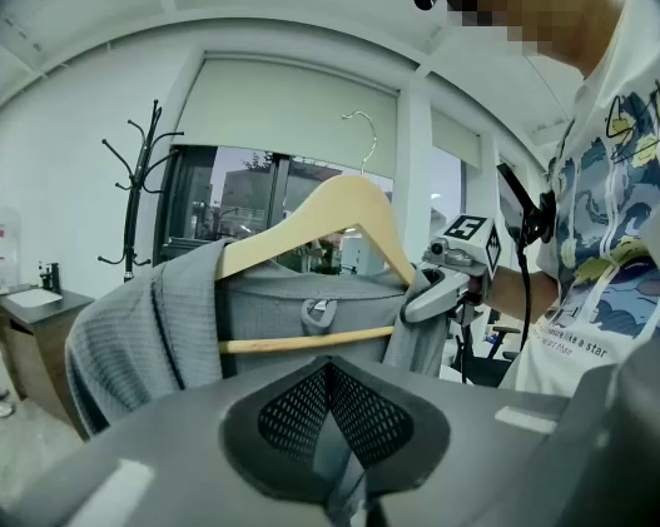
**Question:** Determine whether point (x=337, y=162) is located at a distance greater than 21 inches from the camera.
**Answer:** Yes

**Question:** What distance separates point (x=447, y=313) from the camera, in inches? Just the number.
**Answer:** 9.9

**Question:** Is point (x=453, y=124) nearer to the point the photo was taken from than point (x=462, y=170)?
**Answer:** Yes

**Question:** How far does point (x=198, y=123) sit from point (x=337, y=162), in inches? Just the number.
**Answer:** 36.7

**Question:** From where this photo was taken, how far away is point (x=403, y=208), in inches? Just the number.
**Answer:** 44.6

**Question:** how far away is point (x=248, y=125) from the camera in this shot
Measure in inches. Just the number.
**Answer:** 37.9

